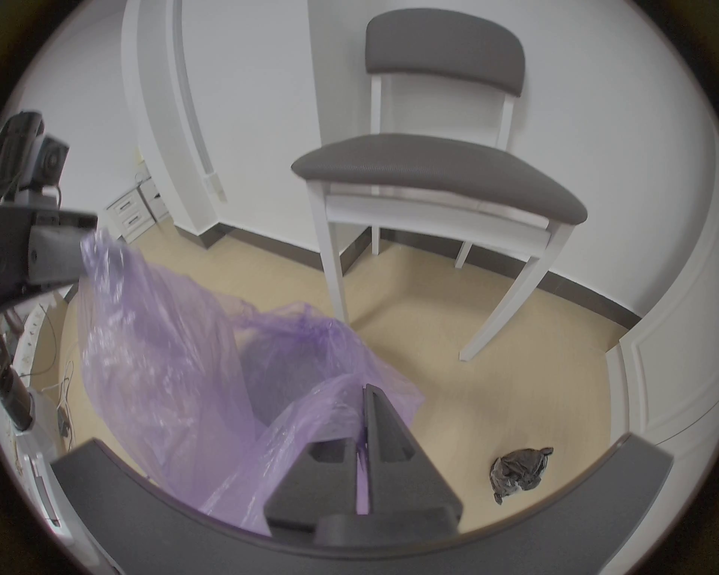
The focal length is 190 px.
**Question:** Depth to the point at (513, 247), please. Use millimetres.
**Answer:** 213 millimetres

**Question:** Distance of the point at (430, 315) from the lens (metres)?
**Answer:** 0.567 metres

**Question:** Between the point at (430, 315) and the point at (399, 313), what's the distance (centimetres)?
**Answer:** 9.6 centimetres

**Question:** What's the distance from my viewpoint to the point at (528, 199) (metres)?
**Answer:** 0.148 metres

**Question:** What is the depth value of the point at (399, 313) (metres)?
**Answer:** 0.578 metres

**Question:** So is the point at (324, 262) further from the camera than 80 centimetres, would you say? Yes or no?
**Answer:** no

